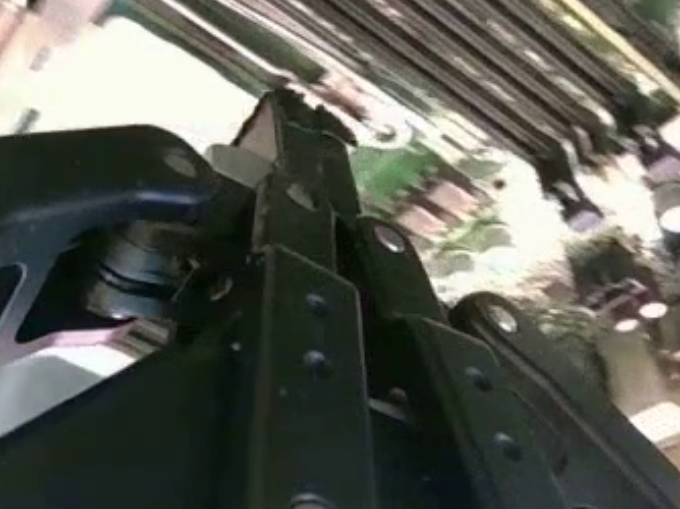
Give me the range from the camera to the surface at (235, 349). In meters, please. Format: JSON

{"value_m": 0.087}

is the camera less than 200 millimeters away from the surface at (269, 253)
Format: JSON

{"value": true}

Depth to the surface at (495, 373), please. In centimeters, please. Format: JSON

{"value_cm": 9.8}

